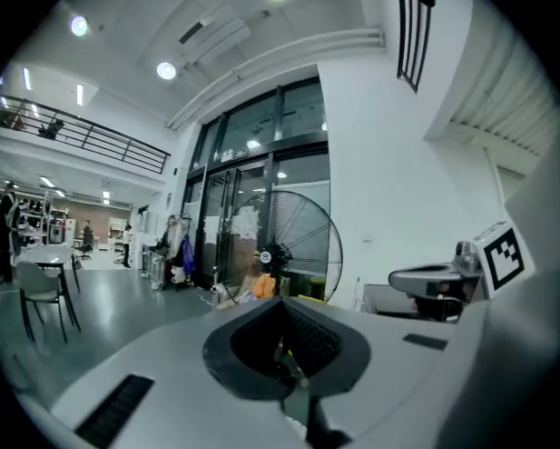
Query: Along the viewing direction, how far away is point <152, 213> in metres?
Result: 3.20
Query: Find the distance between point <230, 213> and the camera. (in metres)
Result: 2.27
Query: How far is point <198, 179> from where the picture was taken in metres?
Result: 2.98
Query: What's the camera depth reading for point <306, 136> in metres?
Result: 1.81
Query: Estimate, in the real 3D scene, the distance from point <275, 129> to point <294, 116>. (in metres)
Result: 0.46
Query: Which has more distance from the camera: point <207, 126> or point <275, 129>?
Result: point <207, 126>
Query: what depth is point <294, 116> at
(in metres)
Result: 2.18
